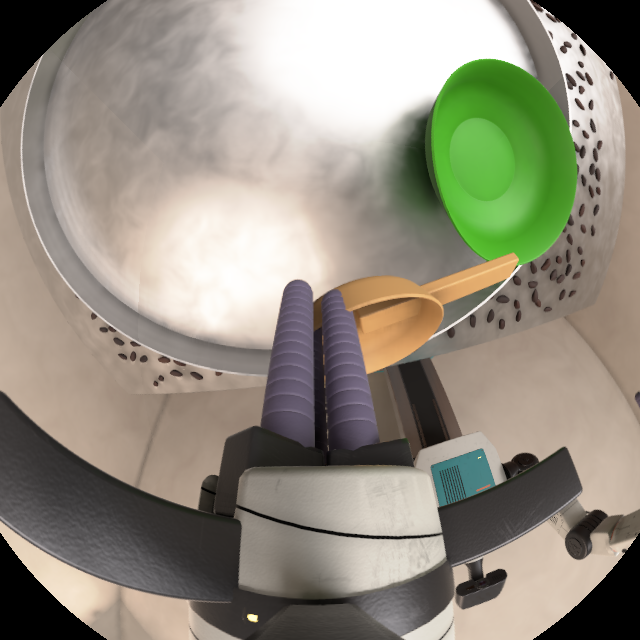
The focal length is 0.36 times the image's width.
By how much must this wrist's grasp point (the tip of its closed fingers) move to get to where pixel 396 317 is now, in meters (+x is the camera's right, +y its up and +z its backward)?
(0.063, -0.010, -0.033)

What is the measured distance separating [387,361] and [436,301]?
0.310ft

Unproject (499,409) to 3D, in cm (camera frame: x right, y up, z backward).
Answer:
(105.6, -52.7, -100.3)

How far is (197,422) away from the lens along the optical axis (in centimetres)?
142.0

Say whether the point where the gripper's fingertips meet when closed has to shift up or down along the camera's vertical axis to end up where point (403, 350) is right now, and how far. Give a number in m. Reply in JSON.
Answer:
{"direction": "down", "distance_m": 0.040}

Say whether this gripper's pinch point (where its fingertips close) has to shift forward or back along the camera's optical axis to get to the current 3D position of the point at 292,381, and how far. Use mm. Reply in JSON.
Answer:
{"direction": "back", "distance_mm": 69}

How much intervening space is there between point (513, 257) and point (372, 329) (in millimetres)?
147

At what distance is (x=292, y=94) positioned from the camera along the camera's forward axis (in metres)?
0.17

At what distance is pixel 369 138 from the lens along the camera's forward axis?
8.31 inches

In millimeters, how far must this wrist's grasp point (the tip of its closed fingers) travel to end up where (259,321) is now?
254

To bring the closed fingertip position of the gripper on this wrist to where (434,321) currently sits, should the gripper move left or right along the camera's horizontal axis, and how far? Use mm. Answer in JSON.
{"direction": "right", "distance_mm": 92}

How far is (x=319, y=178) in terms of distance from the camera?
9.59 inches

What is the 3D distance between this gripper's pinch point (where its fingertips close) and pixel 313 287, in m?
0.20

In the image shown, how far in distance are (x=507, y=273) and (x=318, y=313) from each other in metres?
0.18

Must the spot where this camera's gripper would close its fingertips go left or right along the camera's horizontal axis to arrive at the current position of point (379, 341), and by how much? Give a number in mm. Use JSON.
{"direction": "right", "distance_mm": 60}

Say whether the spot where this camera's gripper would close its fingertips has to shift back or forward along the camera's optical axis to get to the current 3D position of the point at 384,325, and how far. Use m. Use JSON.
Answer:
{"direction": "forward", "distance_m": 0.040}

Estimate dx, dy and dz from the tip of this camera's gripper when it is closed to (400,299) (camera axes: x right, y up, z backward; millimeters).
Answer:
(62, 3, -20)

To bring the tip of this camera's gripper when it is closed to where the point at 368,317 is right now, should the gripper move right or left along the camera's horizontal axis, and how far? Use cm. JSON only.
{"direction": "right", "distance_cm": 3.8}

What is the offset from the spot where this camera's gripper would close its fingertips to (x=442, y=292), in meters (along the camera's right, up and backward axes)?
(0.098, 0.009, -0.019)

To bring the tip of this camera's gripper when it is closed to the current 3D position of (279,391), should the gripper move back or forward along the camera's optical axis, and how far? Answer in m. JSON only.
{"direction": "back", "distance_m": 0.072}
